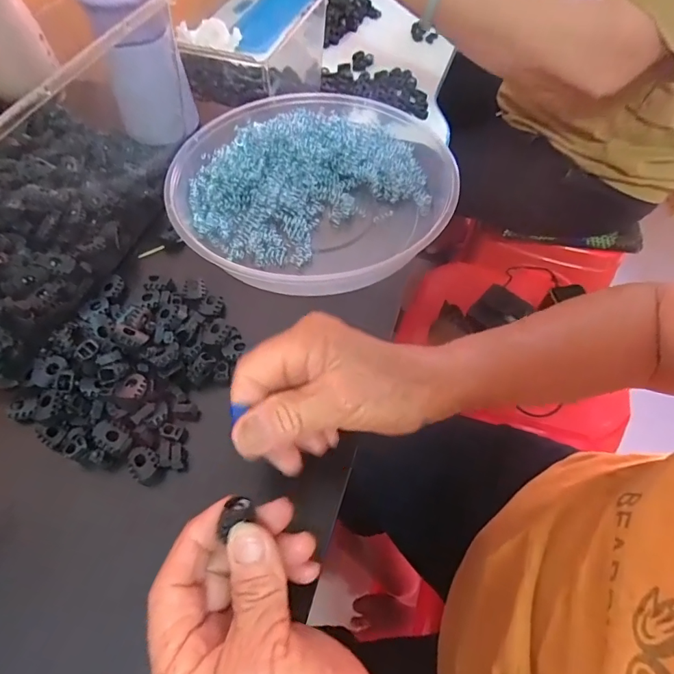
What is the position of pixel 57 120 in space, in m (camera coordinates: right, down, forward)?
(-0.262, -0.203, 0.419)

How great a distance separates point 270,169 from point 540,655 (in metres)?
0.400

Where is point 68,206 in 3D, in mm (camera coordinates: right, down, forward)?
(-207, -101, 345)

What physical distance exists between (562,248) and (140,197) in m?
0.709

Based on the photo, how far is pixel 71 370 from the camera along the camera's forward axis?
11.29 inches

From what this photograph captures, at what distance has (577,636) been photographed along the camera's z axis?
0.234 metres

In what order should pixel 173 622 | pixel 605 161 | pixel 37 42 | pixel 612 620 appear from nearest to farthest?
pixel 173 622, pixel 612 620, pixel 37 42, pixel 605 161

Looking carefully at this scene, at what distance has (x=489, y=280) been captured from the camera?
0.725 m

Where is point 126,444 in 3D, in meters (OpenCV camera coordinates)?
(-0.128, 0.065, 0.272)

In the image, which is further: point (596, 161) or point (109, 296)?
point (596, 161)

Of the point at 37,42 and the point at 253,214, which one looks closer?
the point at 253,214

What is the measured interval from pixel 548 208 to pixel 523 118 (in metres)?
0.145

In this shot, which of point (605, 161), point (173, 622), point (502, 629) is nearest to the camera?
point (173, 622)

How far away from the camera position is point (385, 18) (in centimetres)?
77.3

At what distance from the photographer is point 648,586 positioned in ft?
0.698

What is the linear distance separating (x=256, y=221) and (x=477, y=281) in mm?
458

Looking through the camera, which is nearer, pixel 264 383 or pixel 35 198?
pixel 264 383

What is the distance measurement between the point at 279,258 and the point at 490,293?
0.374 m

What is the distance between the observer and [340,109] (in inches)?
16.96

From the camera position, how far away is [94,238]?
1.120 feet

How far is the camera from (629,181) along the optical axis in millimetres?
647

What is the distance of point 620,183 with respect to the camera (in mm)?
655

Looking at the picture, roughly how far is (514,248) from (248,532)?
0.778 m
